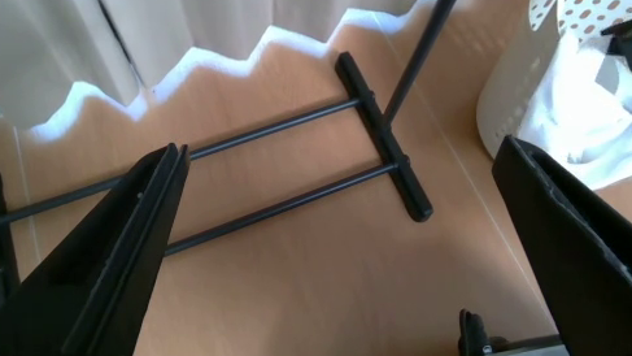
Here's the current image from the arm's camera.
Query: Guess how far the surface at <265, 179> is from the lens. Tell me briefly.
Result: Around 0.862 m.
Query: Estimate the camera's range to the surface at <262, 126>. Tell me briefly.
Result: Depth: 0.910 m.
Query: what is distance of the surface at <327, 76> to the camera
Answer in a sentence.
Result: It's about 0.972 m away.
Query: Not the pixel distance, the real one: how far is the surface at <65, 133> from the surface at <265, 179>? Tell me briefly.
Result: Around 0.425 m.
